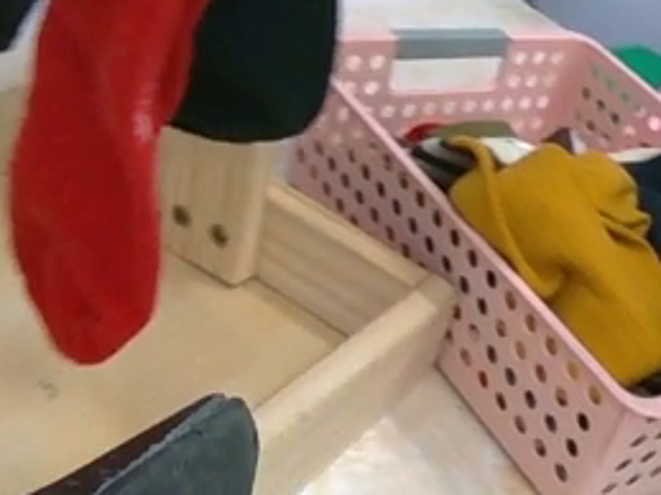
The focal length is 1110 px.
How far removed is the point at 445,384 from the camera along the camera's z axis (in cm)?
52.2

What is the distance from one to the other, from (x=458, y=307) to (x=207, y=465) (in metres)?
0.373

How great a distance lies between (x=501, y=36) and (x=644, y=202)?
0.146 m

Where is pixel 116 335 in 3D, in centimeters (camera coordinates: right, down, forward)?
(-5.4, 2.3, 30.5)

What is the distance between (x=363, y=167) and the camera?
21.73 inches

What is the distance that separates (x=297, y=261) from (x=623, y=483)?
0.181 m

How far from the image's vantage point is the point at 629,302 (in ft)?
1.506

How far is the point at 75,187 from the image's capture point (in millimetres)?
280

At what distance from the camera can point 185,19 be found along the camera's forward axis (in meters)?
0.271

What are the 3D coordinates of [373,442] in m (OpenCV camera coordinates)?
(0.020, 0.085, 0.483)

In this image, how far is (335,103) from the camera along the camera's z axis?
561 millimetres

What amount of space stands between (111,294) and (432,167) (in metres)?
0.261

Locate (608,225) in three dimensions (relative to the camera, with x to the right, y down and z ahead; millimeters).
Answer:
(127, -10, 489)

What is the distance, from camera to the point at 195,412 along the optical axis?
139mm

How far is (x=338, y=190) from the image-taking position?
578mm

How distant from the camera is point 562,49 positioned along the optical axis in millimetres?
682
